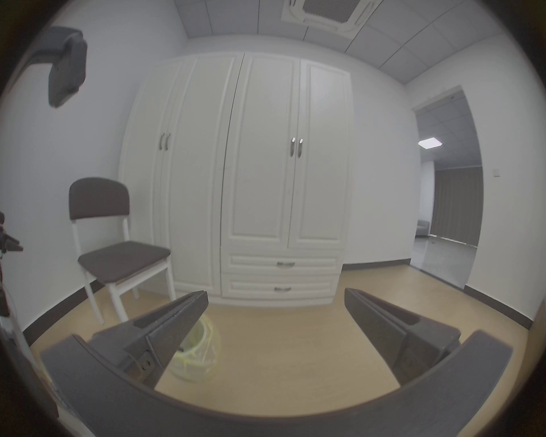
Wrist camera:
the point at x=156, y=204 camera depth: 75 centimeters.
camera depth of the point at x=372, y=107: 131 centimeters.
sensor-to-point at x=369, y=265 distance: 159 centimeters.
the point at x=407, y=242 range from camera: 161 centimeters.
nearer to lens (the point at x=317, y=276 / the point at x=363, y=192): The point at x=317, y=276.
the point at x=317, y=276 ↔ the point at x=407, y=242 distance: 173 centimeters.
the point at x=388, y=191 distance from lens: 146 centimeters.
